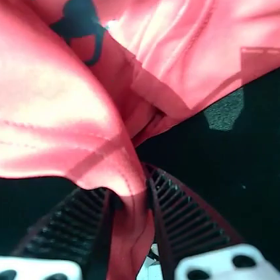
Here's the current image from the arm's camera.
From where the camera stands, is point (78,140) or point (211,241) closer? Point (211,241).
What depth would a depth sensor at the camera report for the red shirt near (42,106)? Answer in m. 0.117 meters.
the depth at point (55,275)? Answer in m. 0.075 meters.
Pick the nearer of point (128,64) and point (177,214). Point (177,214).
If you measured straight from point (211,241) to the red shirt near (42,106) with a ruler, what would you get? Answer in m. 0.077 meters.
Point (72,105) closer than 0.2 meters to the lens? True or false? True.
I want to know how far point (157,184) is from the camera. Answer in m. 0.121 meters.
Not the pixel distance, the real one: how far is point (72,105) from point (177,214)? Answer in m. 0.057 meters.
